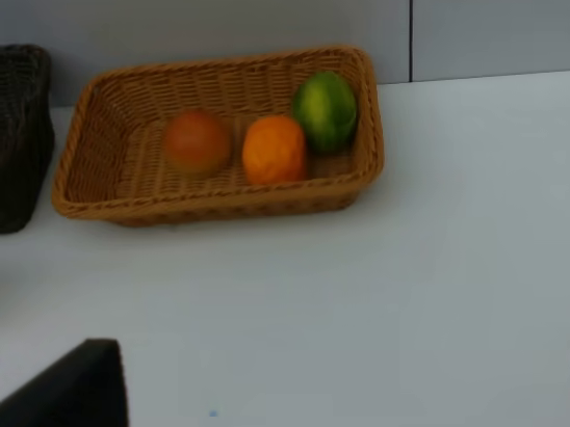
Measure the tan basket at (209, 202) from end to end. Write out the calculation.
Physical span ≈ 29.6 cm
Opposite edges: (60, 155), (381, 123)
Span in pixels = √((381 - 60)² + (155 - 123)²) = 323 px
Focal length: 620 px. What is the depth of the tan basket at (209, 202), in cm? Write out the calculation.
Depth = focal length × physical span / span in pixels = 620 × 29.6 / 323 = 56.8 cm
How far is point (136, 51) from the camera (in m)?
0.656
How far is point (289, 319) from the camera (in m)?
0.524
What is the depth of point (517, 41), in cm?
64.3
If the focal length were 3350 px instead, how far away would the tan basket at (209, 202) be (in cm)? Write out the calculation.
Depth = focal length × physical span / span in pixels = 3350 × 29.6 / 323 = 307.0 cm
